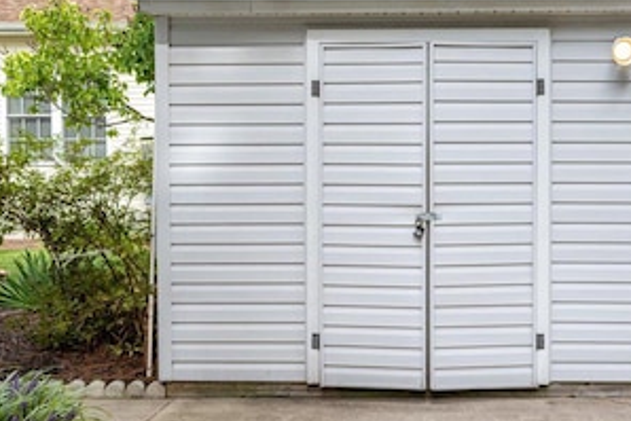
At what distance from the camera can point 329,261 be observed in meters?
3.71

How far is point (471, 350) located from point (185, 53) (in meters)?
2.25

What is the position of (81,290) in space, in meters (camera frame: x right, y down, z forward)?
(-1.44, 0.50, 4.58)

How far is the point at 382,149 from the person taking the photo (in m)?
3.62

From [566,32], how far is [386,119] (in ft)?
3.61

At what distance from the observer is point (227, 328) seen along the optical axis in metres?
3.85

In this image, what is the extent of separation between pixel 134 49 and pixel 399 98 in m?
3.01

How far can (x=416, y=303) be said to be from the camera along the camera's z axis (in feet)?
11.9

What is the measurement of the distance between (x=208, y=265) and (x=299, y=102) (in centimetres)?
103

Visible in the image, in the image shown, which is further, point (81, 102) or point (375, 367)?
point (81, 102)

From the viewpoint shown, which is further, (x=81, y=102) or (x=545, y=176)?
(x=81, y=102)

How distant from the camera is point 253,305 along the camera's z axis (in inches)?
150

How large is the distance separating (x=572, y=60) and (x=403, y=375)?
1960 millimetres

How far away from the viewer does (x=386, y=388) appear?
3.68 m

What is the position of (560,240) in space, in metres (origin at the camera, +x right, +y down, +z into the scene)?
(1.35, 0.16, 3.52)

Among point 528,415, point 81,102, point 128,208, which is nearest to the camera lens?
point 528,415

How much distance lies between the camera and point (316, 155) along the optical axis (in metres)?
3.69

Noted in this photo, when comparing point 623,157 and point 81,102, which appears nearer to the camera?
point 623,157

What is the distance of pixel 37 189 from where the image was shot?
439 centimetres

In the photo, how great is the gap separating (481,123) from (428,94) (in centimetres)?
33

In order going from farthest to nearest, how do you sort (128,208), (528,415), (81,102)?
(81,102), (128,208), (528,415)

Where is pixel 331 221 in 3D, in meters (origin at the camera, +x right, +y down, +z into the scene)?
(0.10, 0.05, 3.70)

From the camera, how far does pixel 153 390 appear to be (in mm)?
3990
